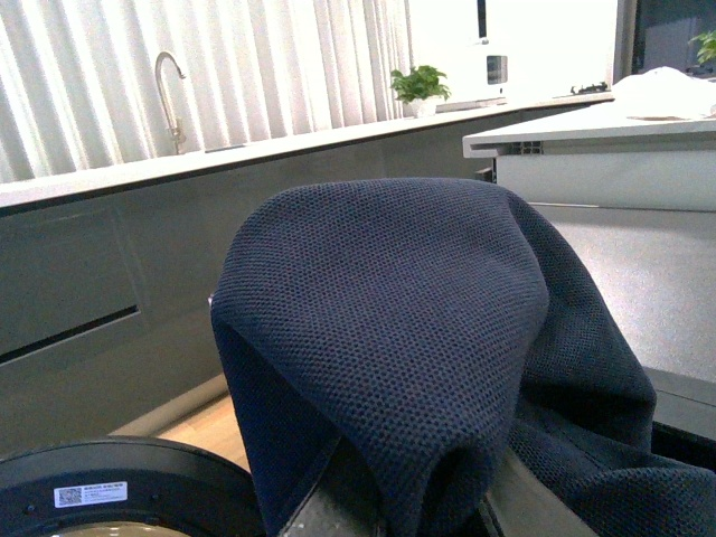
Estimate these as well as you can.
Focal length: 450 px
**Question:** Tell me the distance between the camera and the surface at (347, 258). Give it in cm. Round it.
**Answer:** 8

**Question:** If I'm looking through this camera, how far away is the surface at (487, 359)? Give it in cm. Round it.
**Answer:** 7

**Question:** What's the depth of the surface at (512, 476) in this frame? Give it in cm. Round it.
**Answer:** 6

